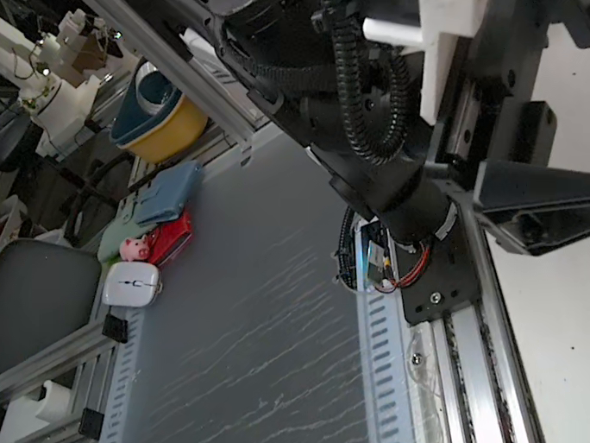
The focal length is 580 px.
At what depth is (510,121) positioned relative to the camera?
0.836 ft

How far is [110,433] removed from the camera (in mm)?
716

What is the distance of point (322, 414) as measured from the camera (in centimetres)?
52.3

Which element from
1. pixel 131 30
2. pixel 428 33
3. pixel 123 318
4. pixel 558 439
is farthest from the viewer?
pixel 123 318

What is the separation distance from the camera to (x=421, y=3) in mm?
196

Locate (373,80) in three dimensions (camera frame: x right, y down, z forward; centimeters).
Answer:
(3.7, -6.0, 26.0)

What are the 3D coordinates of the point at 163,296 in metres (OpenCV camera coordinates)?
(-0.168, 0.091, 0.791)

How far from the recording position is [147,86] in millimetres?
1013

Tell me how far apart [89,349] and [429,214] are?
0.525 m

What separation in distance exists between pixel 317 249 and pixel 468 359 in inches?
8.87

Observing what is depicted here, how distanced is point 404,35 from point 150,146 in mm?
807

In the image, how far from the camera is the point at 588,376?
15.32 inches

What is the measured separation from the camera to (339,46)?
242mm

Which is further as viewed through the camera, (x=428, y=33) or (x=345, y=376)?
(x=345, y=376)

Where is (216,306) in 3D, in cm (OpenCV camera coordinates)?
(-8.8, 9.4, 70.5)

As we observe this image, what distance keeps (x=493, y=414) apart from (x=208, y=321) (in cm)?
37.2

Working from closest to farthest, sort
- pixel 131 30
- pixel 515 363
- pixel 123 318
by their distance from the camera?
pixel 515 363
pixel 131 30
pixel 123 318

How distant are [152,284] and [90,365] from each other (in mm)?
140

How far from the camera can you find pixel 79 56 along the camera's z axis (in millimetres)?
1297

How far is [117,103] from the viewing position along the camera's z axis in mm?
1280

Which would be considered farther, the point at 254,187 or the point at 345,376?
the point at 254,187

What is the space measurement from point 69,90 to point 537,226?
1.259 meters
